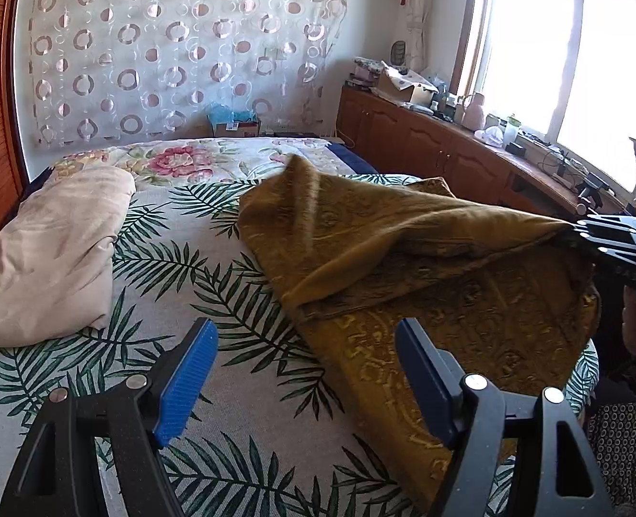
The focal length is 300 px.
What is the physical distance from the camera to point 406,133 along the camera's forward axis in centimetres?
160.0

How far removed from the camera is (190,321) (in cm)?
21.0

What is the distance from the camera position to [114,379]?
0.15m

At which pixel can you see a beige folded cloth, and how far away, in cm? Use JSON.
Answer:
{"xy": [50, 252], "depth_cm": 19.3}

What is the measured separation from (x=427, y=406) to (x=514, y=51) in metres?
2.03

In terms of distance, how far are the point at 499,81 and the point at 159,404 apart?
6.768ft

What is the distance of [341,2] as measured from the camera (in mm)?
1491

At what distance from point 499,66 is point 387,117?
2.793 ft

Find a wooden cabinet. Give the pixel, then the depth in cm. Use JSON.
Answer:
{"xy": [433, 152], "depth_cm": 146.5}

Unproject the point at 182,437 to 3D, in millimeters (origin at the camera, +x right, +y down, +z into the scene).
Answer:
(-80, 109, 141)

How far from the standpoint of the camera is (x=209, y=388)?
173mm

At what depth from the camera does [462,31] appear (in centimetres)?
133.0

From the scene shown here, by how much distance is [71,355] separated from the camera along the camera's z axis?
0.506ft

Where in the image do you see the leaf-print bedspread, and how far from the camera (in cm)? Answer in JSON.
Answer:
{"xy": [227, 416], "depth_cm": 16.1}

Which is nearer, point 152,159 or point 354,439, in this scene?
point 354,439

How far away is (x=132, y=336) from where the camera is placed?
0.606 ft

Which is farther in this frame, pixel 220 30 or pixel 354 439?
pixel 220 30

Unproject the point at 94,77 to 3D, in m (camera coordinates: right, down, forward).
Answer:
(-1.355, -1.097, 1.163)

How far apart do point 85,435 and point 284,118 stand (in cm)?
216.9

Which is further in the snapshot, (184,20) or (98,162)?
(184,20)

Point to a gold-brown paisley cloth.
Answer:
[433,272]
